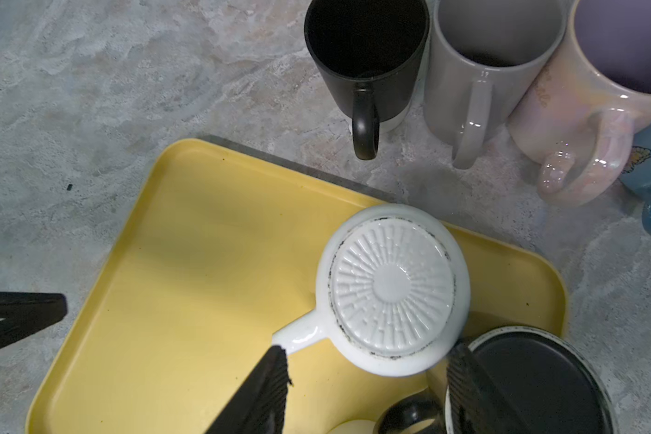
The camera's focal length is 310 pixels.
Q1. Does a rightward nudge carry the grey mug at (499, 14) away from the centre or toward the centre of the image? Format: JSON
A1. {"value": "away from the centre"}

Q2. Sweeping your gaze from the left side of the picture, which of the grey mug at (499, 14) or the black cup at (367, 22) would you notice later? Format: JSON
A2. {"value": "the grey mug"}

